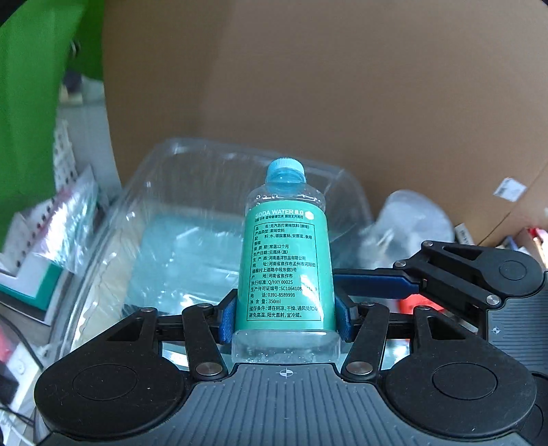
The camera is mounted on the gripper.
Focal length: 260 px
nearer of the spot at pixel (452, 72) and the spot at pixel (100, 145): spot at pixel (452, 72)
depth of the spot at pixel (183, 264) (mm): 279
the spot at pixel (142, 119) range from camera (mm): 231
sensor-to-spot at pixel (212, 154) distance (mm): 246
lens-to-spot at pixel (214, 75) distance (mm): 205
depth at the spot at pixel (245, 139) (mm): 263
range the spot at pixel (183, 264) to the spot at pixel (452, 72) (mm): 371
